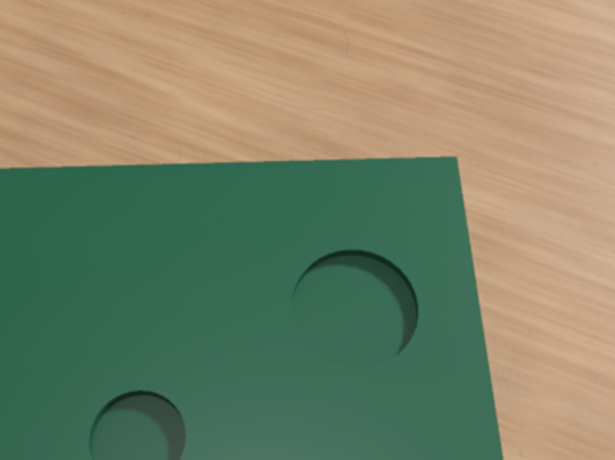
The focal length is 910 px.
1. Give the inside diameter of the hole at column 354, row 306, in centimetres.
Approximately 4 cm.
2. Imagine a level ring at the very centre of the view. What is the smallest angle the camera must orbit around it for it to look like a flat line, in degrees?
Approximately 63 degrees.
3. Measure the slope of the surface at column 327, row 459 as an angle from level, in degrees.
Approximately 0 degrees.
